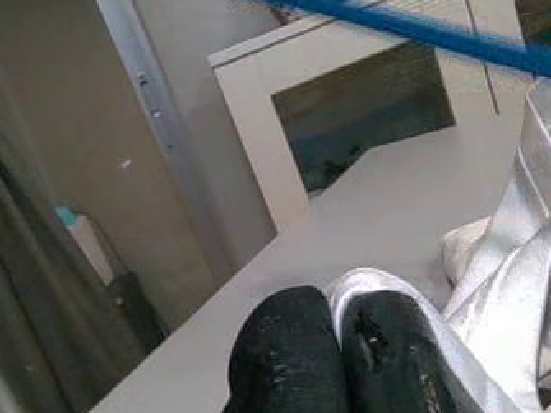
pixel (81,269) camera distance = 117 centimetres
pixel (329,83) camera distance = 95 centimetres
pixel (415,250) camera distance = 46 centimetres
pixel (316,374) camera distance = 7 centimetres
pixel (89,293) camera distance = 117 centimetres
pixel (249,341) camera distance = 8 centimetres
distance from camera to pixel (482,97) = 96 centimetres
